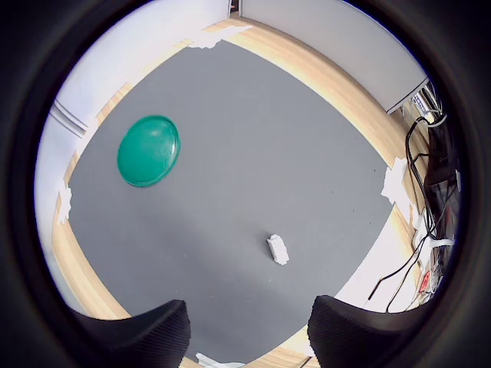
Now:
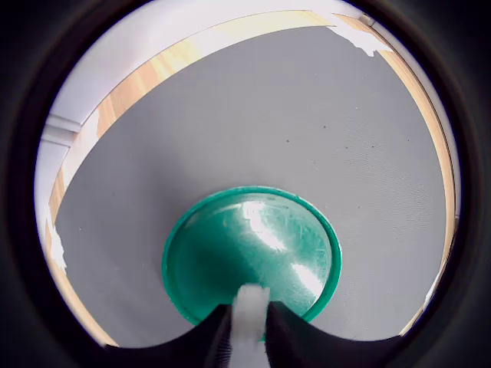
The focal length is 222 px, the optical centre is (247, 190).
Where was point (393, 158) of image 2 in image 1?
[209, 87]
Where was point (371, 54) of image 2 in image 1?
[214, 45]
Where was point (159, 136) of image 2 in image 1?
[119, 116]
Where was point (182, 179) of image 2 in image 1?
[126, 125]
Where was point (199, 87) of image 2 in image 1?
[131, 97]
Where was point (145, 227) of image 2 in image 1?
[114, 146]
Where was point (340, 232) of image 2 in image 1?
[178, 122]
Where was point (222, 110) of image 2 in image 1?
[138, 101]
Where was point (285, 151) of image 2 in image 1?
[155, 105]
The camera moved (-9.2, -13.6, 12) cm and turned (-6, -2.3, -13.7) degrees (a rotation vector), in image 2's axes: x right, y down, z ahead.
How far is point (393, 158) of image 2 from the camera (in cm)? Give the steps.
Match in image 1: (209, 87)
Lens distortion: too large to triangulate
Estimated depth ≈ 9.8 cm
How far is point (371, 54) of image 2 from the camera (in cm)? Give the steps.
Match in image 1: (214, 45)
Lens distortion: too large to triangulate
Estimated depth ≈ 10.2 cm
